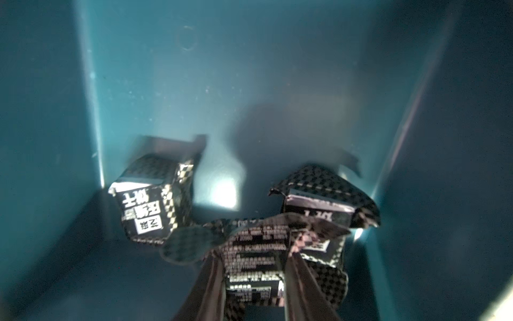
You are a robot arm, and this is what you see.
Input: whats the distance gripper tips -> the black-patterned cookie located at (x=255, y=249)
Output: ~20 mm
